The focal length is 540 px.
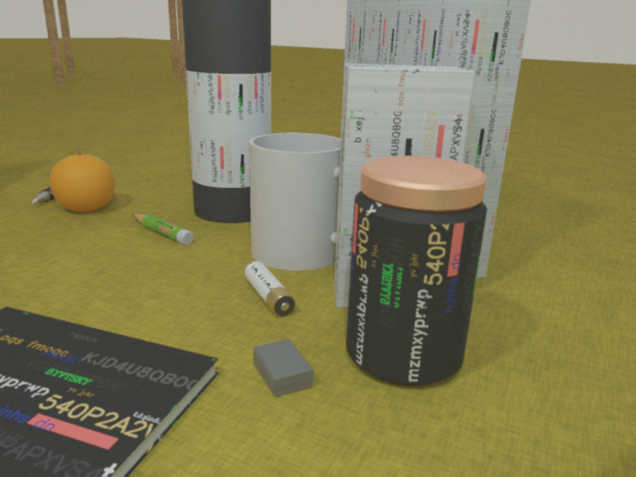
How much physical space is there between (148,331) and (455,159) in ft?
0.80

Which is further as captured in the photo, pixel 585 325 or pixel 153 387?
pixel 585 325

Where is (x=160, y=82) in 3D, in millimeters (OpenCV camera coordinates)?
(-548, -542, 1859)

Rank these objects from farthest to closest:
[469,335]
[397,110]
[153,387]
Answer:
[469,335], [397,110], [153,387]

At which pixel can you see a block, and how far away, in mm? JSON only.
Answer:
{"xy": [282, 367], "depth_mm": 315}

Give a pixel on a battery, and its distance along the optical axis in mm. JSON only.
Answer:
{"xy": [270, 289], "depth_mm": 402}

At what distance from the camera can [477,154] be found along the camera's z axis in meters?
0.42

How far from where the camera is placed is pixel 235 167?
0.56 m

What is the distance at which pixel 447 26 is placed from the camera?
393 mm

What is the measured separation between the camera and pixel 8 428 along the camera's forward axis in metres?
0.27

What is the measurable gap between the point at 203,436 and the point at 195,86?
14.47 inches

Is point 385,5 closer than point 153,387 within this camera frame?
No

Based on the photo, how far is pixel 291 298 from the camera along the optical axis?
0.39 m

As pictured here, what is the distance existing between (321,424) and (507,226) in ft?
1.27

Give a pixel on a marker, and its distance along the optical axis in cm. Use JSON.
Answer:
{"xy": [165, 228], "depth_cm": 52.8}

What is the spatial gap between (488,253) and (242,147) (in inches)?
10.40

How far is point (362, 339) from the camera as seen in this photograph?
32.5cm

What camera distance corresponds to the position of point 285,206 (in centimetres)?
45.3

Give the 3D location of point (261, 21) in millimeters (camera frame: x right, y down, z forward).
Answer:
(-55, -212, 522)

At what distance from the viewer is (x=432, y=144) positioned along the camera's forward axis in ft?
1.21

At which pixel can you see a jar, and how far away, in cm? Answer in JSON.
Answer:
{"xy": [414, 267], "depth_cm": 29.1}
